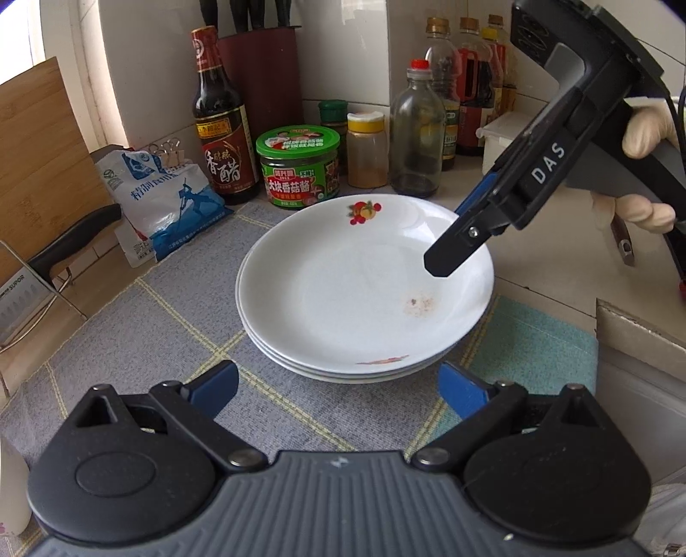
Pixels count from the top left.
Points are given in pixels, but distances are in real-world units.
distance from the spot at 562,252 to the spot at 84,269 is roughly 612 mm
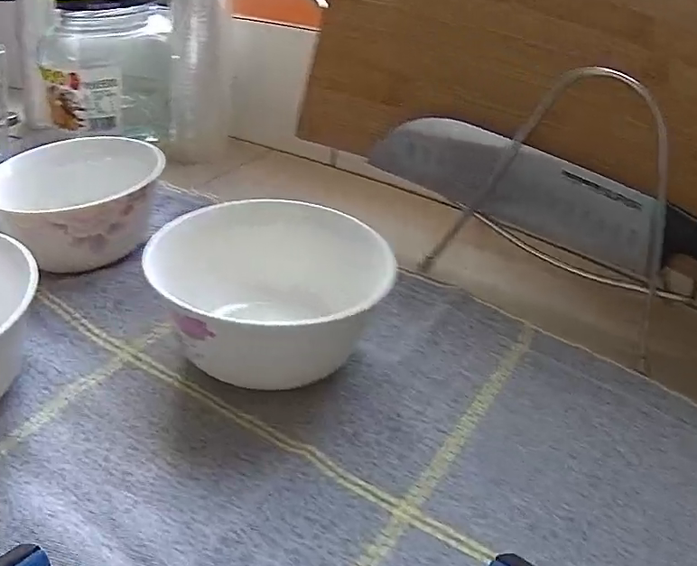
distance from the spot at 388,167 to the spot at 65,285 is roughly 204 mm
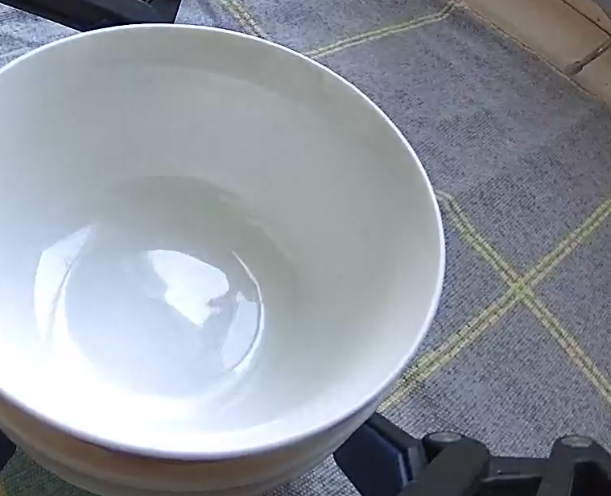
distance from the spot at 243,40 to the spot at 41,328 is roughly 83 mm
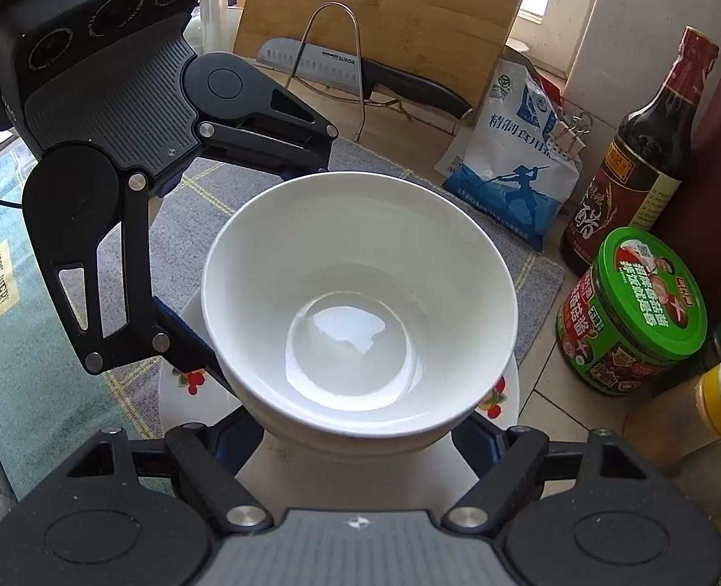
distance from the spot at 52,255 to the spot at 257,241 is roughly 79 mm
